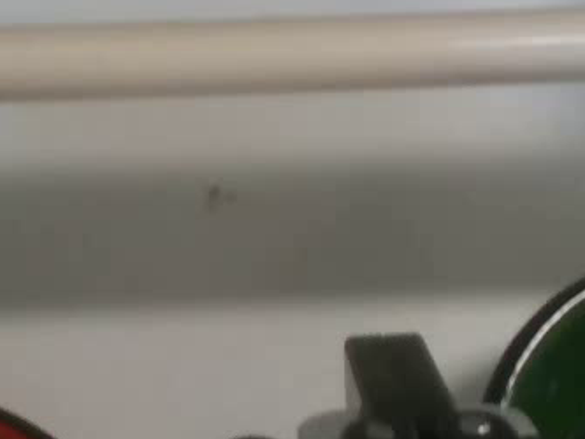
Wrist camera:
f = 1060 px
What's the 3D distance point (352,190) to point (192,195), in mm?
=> 59
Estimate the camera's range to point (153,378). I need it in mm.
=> 360
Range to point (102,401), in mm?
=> 355
